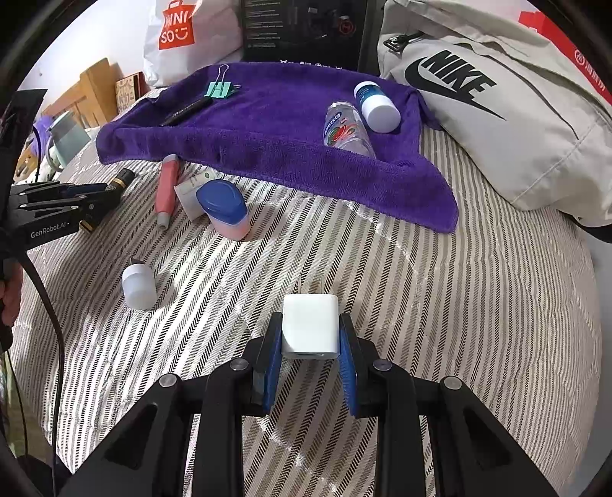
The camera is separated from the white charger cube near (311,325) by 10.1cm.
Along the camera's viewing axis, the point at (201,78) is 25.9cm out.
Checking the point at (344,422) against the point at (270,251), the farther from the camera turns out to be the point at (270,251).
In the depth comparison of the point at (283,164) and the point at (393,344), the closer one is the point at (393,344).
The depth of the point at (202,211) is 14.8cm.
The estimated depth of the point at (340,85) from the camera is 24.8cm.
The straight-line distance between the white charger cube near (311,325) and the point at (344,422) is 5.8cm.
